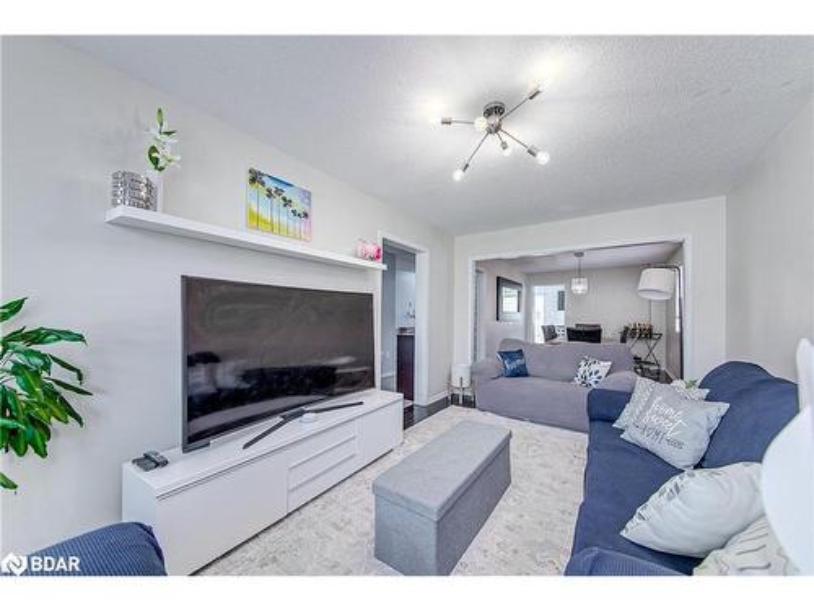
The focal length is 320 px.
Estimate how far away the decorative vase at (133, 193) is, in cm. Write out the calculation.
Opposite edges: (110, 190), (157, 190)
True size parallel to the image plane ≈ 22.0 cm
Size in the image = 157 − 110 = 47 px
Distance = focal length × true size / size in the image = 320 × 22.0 / 47 = 149.8 cm
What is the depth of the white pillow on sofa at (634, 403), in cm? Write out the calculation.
Opposite edges: (651, 379), (614, 427)
True size parallel to the image plane ≈ 38.3 cm
Size in the image = √((651 − 614)² + (427 − 379)²) = 61 px
Distance = focal length × true size / size in the image = 320 × 38.3 / 61 = 200.9 cm
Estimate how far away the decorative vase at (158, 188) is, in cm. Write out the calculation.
Opposite edges: (156, 171), (160, 211)
True size parallel to the image plane ≈ 20.3 cm
Size in the image = √((160 − 156)² + (211 − 171)²) = 40 px
Distance = focal length × true size / size in the image = 320 × 20.3 / 40 = 162.4 cm
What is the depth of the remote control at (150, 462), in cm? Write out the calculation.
Opposite edges: (134, 465), (165, 456)
True size parallel to the image plane ≈ 15.2 cm
Size in the image = √((165 − 134)² + (465 − 456)²) = 32 px
Distance = focal length × true size / size in the image = 320 × 15.2 / 32 = 152.0 cm
